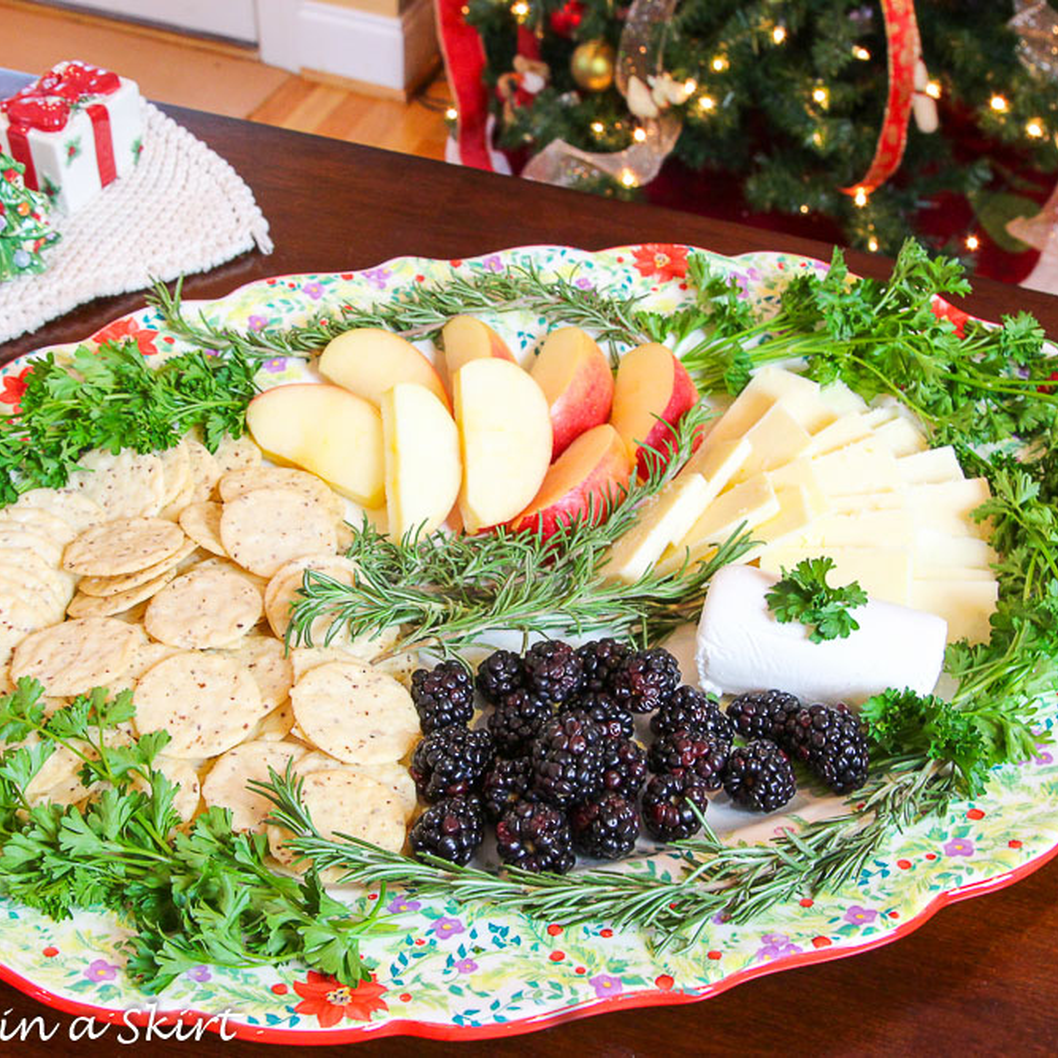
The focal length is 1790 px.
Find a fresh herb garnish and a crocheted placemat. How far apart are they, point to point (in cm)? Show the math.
Fresh herb garnish: pixel (513, 581), depth ~ 65.1 cm
Crocheted placemat: pixel (86, 254), depth ~ 79.1 cm
Difference in the image plane ~ 23.7 cm
Depth difference = 79.1 - 65.1 = 14.0 cm
Straight-line distance = sqrt(difference in the image plane**2 + depth difference**2) = sqrt(23.7**2 + 14.0**2) = 27.5 cm
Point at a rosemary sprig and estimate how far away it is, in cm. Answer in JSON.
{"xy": [643, 884], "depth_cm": 56.6}
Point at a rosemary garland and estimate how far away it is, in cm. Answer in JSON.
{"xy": [419, 311], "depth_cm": 74.8}
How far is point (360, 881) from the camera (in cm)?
56.7
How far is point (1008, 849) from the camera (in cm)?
58.7
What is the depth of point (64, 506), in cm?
67.0
